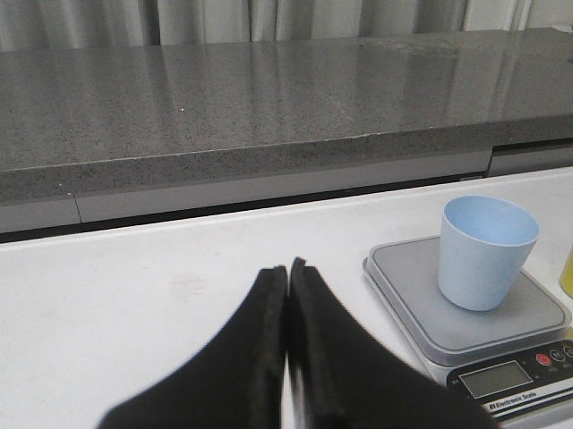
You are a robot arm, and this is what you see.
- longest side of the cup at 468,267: 10.0 cm
